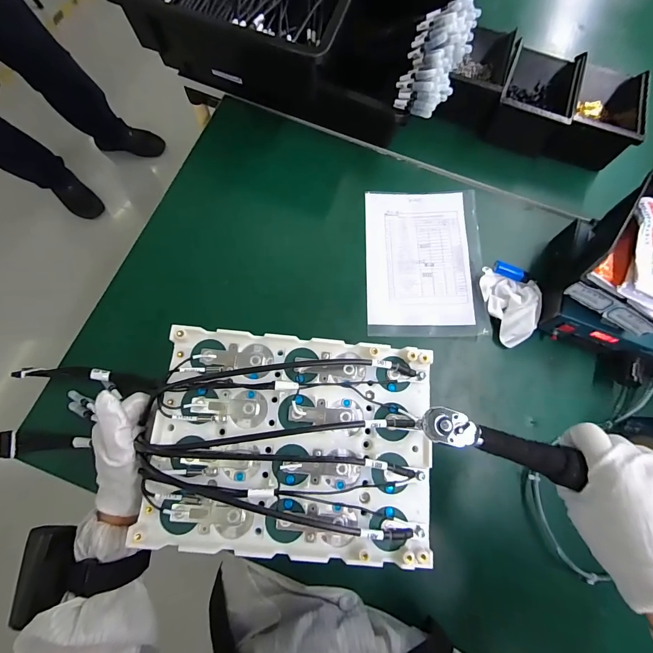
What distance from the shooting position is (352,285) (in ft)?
1.683

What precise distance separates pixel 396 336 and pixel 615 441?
0.272 metres

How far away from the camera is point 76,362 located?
0.457 m

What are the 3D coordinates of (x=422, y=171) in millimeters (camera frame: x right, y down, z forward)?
(154, -249, 561)

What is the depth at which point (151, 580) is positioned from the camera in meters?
0.483

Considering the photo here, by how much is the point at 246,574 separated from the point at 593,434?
43.4 cm

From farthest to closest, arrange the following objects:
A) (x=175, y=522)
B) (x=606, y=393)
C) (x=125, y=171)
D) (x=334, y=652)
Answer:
(x=125, y=171), (x=606, y=393), (x=334, y=652), (x=175, y=522)

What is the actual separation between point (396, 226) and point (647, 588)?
460 millimetres

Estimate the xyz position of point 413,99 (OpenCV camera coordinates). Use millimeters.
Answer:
(118, -308, 476)

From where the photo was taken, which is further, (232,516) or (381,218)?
(381,218)

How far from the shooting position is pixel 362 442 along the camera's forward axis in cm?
30.8

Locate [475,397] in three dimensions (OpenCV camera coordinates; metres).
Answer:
(0.204, 0.097, 0.480)

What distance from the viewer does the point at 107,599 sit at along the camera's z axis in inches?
11.59

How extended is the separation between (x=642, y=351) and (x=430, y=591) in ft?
1.304

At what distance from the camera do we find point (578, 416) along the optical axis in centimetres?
46.8

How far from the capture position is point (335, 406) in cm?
31.4

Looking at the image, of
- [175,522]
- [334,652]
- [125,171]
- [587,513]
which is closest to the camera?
[587,513]

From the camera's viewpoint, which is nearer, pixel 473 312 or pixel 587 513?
pixel 587 513

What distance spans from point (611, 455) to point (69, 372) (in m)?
0.571

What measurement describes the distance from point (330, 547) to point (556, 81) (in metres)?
0.765

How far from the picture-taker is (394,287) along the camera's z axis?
0.515m

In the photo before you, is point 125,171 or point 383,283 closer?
point 383,283

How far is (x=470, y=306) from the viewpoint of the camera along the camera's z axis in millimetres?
499
